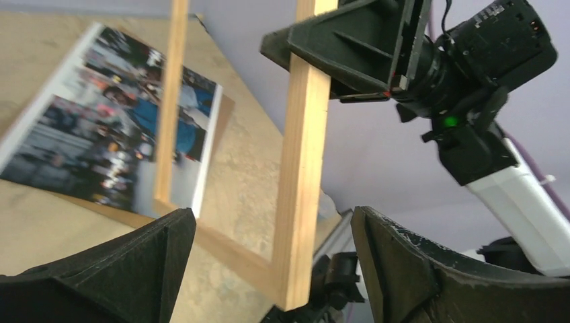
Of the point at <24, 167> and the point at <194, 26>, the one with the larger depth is the point at <194, 26>.
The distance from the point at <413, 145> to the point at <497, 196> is 38 cm.
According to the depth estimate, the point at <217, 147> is 65 cm from the camera.
